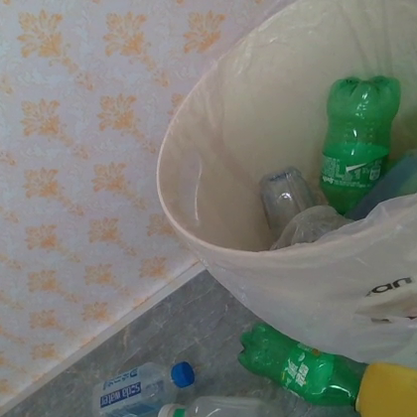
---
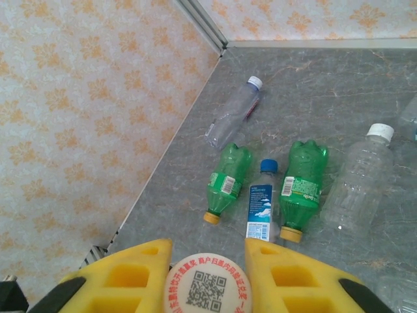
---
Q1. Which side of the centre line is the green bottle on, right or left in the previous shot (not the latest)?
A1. Right.

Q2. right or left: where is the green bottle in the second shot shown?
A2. Right.

